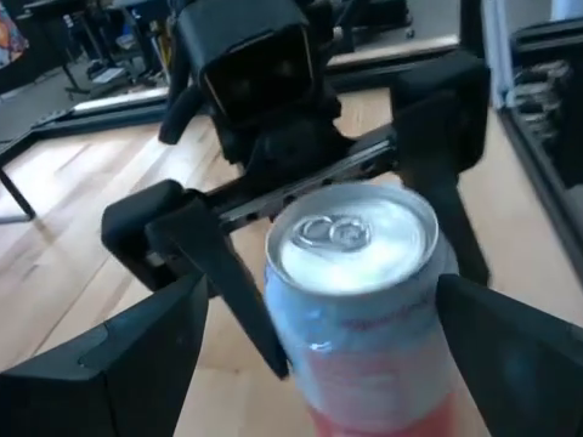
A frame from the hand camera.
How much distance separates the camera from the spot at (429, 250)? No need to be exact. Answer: 11 cm
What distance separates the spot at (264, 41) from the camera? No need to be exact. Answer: 15 cm
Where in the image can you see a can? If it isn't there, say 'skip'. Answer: (362, 302)
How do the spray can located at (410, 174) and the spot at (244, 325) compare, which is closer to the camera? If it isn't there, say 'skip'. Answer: skip
